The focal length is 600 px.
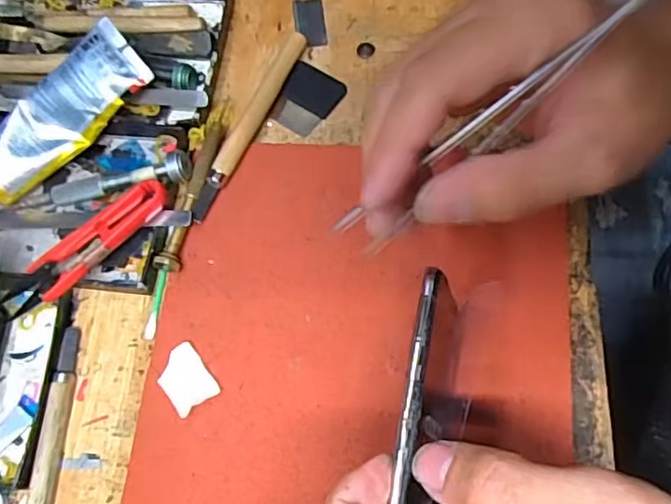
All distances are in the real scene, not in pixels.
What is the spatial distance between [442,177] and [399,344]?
114 millimetres

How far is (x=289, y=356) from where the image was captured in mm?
299

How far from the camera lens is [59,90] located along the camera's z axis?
327 mm

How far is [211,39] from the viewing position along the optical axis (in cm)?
36.4

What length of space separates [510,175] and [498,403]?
0.123 meters

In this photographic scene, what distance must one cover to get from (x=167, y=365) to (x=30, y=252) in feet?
0.364

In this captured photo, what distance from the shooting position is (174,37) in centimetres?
36.3

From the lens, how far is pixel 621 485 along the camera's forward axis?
0.173 meters

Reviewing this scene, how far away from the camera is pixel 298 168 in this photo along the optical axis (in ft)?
1.106

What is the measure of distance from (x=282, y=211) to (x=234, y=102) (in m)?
0.079

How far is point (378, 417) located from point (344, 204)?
0.113m

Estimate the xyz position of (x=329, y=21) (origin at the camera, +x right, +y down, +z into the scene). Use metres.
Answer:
(-0.004, -0.143, 0.376)

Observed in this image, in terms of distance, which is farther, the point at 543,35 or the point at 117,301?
the point at 117,301

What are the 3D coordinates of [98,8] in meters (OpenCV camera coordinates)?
(-0.153, -0.157, 0.386)

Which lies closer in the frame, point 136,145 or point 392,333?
point 392,333

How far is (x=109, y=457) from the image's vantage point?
292mm

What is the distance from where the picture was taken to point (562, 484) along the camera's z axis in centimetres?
17.4

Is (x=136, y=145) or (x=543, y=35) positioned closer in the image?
(x=543, y=35)

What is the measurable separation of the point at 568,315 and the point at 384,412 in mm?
102

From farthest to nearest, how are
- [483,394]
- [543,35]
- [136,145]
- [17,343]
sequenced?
[136,145]
[17,343]
[483,394]
[543,35]

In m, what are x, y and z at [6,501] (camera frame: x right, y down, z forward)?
(-0.160, 0.121, 0.286)

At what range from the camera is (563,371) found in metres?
0.285

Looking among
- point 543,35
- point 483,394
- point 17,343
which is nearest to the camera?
point 543,35
